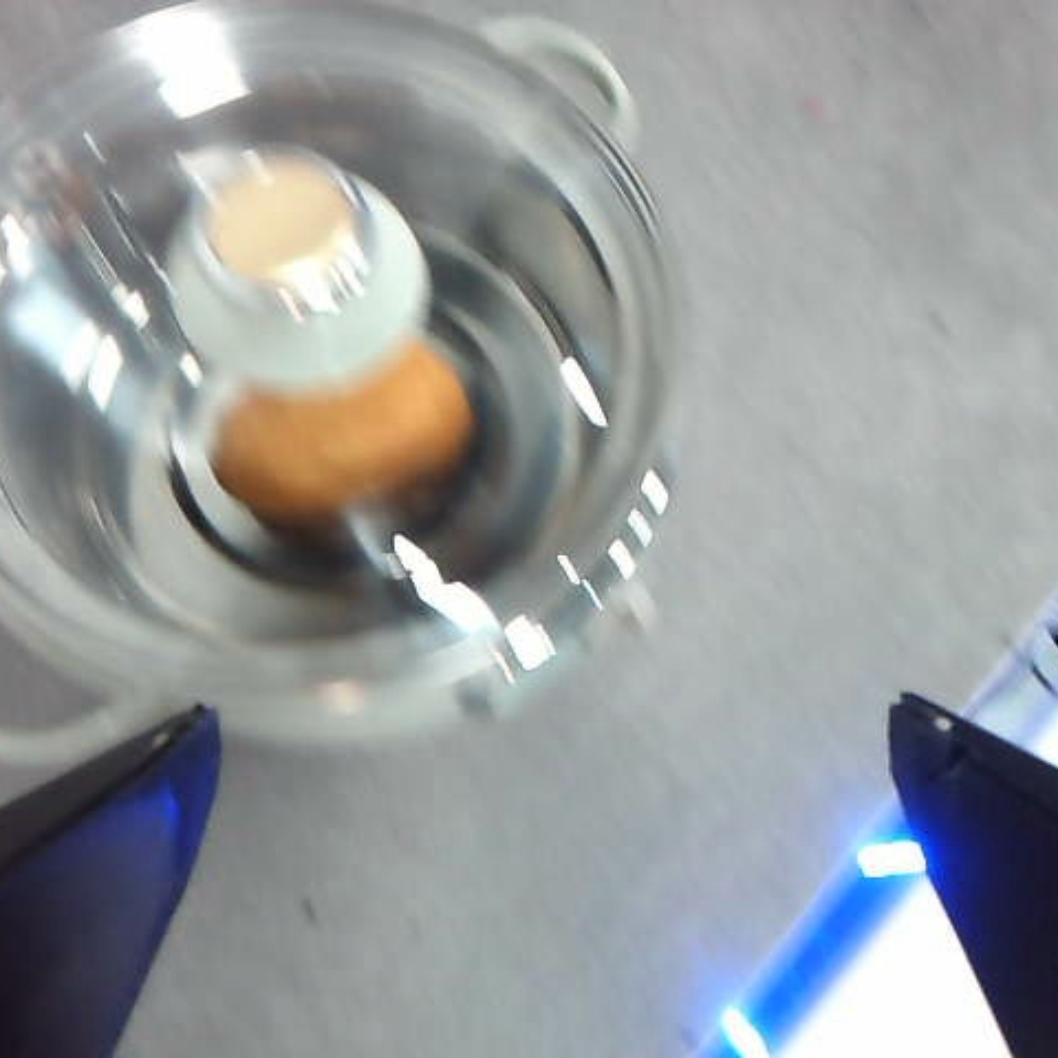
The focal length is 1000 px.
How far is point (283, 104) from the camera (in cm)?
35.6
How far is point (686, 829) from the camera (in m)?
0.42
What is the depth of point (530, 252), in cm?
39.3
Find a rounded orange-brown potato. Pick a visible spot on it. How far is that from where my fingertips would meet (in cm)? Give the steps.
Where the fingertips would meet: pixel (564, 770), depth ~ 12.3 cm
Rounded orange-brown potato: pixel (344, 430), depth ~ 35.2 cm
Forward = object depth - fingertip depth = 35.2 - 12.3 = 22.9 cm
Right of the fingertips ~ -7.6 cm
Down from the fingertips ~ -6.5 cm
Distance = sqrt(forward**2 + right**2 + down**2) = sqrt(22.9**2 + (-7.6)**2 + (-6.5)**2) = 25.0 cm
